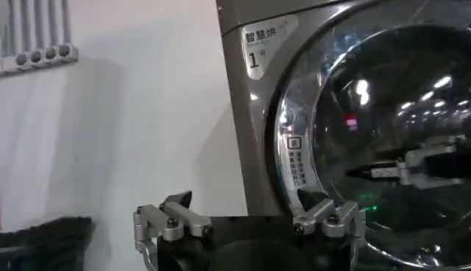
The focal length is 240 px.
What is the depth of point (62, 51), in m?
1.432
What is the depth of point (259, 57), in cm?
51.6
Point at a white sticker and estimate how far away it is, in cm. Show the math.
Position in the image: (266, 34)
Edges: (245, 26), (277, 49)
Size in pixels = sqrt((277 - 245)^2 + (49 - 26)^2) = 39 px
Physical size: about 8.8 cm
Distance = focal length * physical size / size in pixels = 240 * 8.8 / 39 = 54.2 cm
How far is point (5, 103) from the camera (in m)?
1.475
